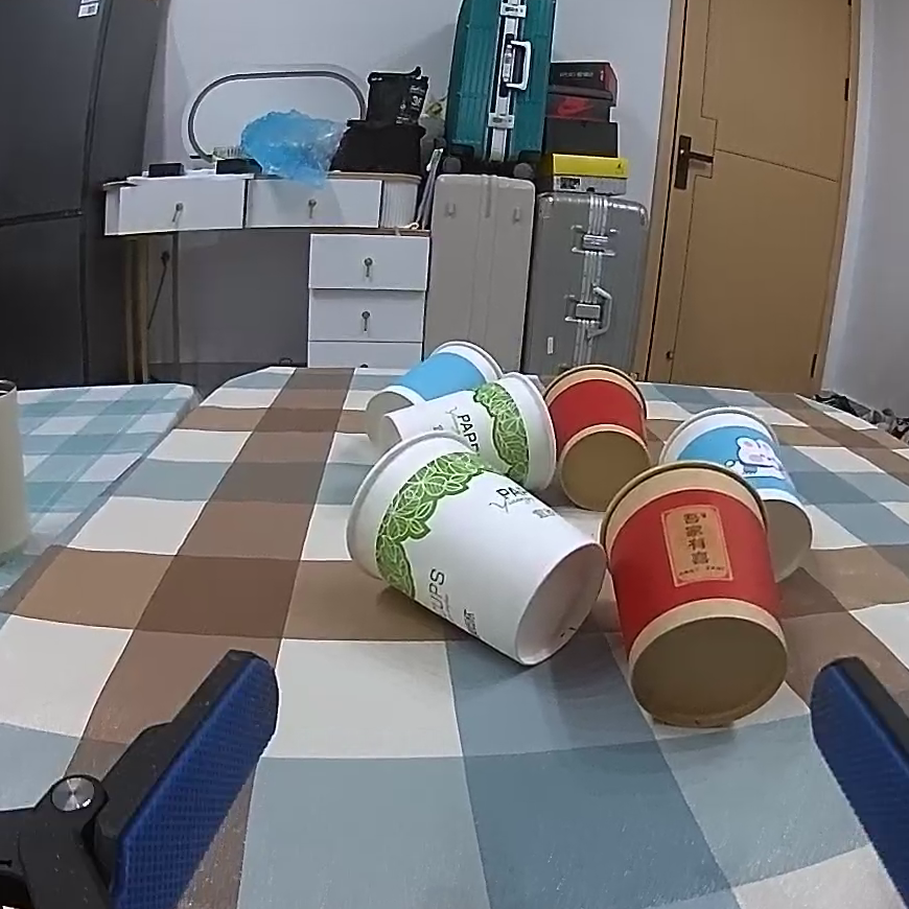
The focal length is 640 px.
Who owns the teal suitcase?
The photo can't tell me that.
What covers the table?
The table is covered with a checked cloth in brown, white and blue-grey.
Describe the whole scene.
Several paper cups in red, blue, and white with green leaves lie on their sides on a checked tablecloth, with two blue gripper fingers in the foreground. Behind the table are a white desk with drawers, stacked suitcases and boxes, a dark cabinet or fridge on the left, and a wooden door on the right.
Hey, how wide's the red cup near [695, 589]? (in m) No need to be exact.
Approximately 0.06 m.
